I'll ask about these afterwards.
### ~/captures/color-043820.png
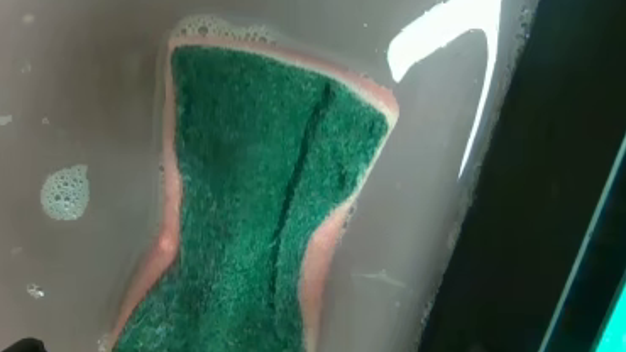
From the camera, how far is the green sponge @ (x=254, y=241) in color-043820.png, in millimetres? Roughly 134 millimetres
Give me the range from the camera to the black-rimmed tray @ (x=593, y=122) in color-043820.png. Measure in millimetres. Roughly 112 millimetres
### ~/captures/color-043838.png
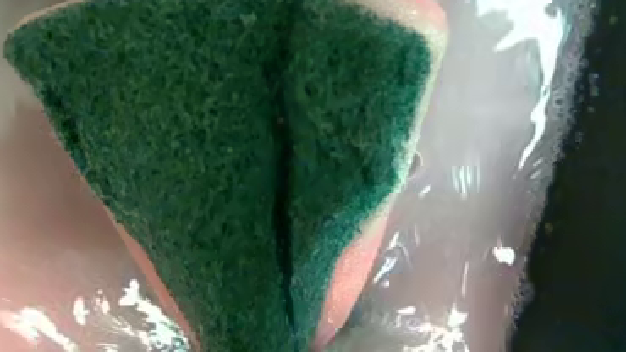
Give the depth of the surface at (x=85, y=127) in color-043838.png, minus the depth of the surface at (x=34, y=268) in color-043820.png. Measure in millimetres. -67 millimetres
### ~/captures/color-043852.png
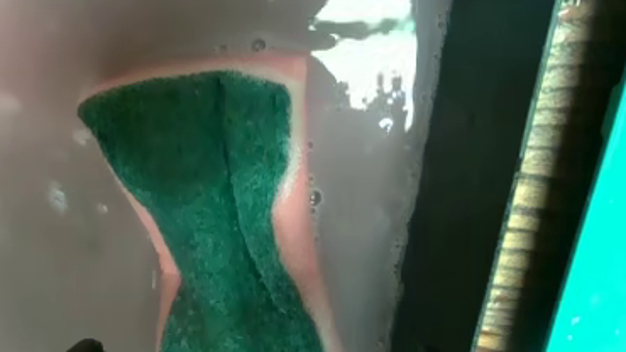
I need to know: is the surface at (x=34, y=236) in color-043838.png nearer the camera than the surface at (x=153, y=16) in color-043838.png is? No
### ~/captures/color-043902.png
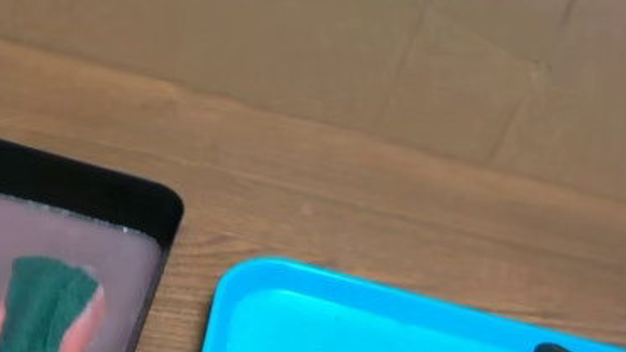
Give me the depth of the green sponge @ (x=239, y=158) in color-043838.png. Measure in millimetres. Roughly 70 millimetres
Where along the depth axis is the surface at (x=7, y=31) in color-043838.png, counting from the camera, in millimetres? Roughly 75 millimetres
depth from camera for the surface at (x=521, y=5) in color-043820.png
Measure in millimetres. Roughly 136 millimetres
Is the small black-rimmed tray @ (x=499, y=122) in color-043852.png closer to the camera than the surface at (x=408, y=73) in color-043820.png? Yes
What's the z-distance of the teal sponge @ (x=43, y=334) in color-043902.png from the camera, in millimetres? Roughly 237 millimetres
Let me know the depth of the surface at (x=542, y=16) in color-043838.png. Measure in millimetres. Roughly 79 millimetres
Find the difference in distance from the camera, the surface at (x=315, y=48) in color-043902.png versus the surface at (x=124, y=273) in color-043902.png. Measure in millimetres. Roughly 255 millimetres
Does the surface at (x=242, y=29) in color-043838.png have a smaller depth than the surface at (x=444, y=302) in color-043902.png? Yes
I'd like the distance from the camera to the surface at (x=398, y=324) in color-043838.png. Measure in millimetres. Roughly 97 millimetres
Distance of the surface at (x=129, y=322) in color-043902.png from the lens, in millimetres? Roughly 293 millimetres
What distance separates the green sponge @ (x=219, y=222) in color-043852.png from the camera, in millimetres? Roughly 113 millimetres
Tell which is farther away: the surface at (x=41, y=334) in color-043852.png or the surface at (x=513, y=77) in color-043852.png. The surface at (x=41, y=334) in color-043852.png
